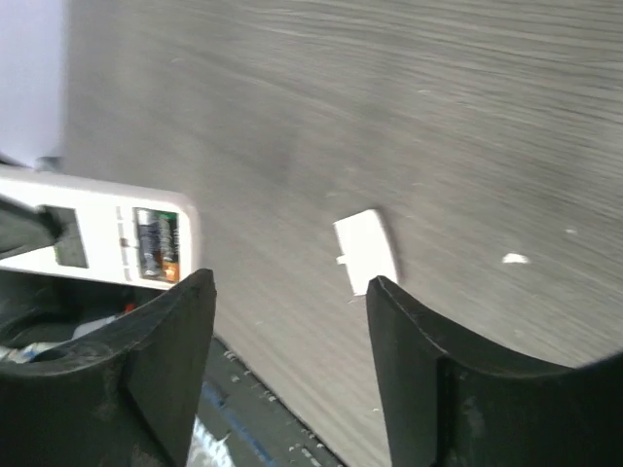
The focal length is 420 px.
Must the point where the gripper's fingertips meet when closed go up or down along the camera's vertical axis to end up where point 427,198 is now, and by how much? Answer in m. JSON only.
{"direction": "up", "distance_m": 0.036}

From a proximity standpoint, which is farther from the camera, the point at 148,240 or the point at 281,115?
the point at 281,115

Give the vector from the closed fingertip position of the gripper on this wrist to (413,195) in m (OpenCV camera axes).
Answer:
(0.065, -0.039, 0.089)

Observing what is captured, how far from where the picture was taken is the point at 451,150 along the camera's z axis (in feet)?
0.722

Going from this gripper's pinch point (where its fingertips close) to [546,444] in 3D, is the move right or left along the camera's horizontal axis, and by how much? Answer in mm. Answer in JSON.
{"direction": "right", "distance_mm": 35}

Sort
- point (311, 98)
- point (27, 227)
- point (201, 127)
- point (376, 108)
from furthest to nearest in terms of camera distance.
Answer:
point (201, 127), point (311, 98), point (376, 108), point (27, 227)

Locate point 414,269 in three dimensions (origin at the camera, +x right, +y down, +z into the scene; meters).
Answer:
(0.059, 0.021, 0.244)

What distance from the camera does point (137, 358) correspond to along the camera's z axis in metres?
0.075

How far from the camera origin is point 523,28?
19.1 cm

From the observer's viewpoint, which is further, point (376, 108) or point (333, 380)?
point (333, 380)

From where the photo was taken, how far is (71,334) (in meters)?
0.413

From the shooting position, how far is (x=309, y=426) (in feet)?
1.052

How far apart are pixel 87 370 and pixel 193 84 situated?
34.2 centimetres

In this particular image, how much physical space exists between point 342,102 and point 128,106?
28.6 cm

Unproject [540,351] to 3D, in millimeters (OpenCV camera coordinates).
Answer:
(110, 57, 204)

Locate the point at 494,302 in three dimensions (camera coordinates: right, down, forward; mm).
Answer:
(93, 35, 216)

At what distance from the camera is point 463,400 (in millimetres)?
63

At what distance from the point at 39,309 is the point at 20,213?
242 millimetres

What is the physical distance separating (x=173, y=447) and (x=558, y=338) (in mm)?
179

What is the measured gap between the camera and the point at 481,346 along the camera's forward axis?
0.083 m

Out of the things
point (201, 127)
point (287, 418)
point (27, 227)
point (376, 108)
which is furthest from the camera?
point (201, 127)

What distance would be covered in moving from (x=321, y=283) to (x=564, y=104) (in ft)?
0.572

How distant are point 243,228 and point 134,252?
0.455ft

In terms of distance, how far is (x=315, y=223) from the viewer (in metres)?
0.289

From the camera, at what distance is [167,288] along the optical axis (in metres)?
0.219

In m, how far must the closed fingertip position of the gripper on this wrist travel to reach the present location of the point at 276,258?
0.171

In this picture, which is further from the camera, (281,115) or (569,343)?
(281,115)
